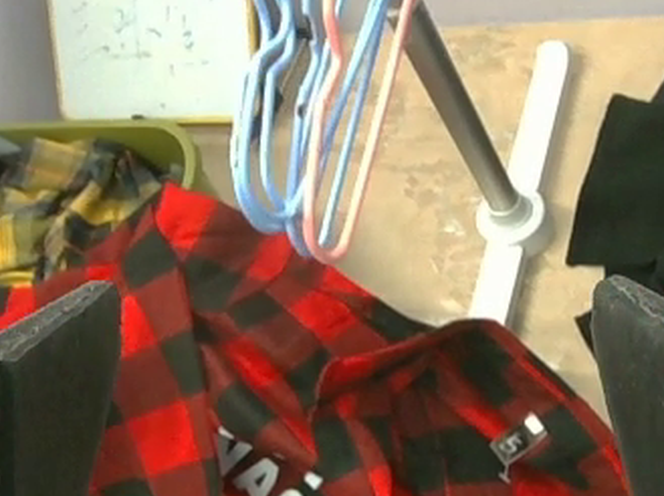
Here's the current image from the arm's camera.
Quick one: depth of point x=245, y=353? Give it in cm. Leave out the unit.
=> 51.6
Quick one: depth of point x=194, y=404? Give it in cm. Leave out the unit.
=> 50.7
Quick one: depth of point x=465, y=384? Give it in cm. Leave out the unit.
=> 52.4
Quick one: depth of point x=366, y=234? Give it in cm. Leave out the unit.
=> 70.4
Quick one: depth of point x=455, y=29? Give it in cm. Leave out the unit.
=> 79.7
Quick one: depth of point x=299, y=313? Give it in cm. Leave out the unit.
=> 53.2
